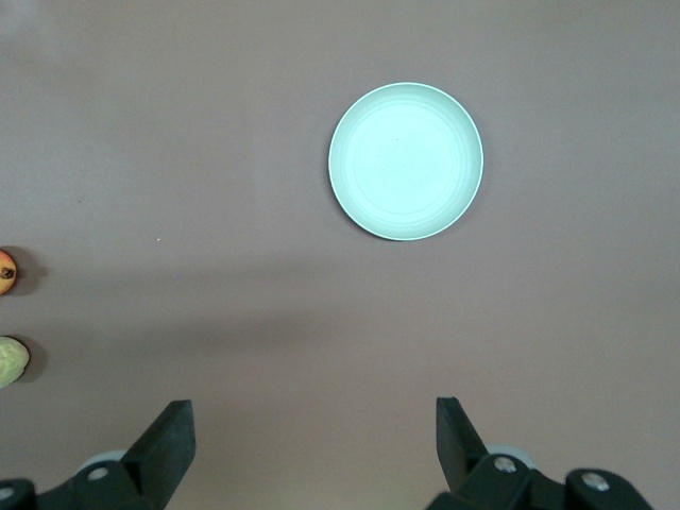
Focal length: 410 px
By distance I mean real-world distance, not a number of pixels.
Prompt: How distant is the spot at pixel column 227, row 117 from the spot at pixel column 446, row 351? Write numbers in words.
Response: forty-nine centimetres

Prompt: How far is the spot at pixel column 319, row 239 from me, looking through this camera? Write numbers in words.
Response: sixty-three centimetres

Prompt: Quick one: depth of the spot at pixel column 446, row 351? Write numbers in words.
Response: sixty-six centimetres

